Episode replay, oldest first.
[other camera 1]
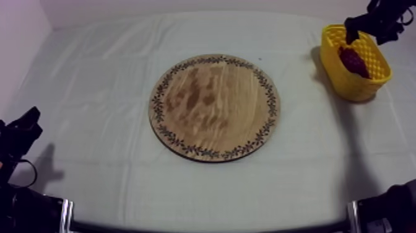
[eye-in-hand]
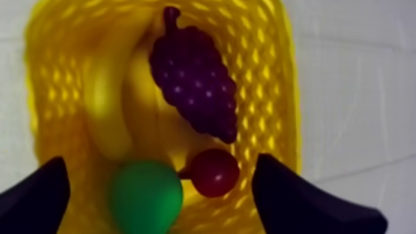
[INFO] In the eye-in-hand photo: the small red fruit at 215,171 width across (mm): 45
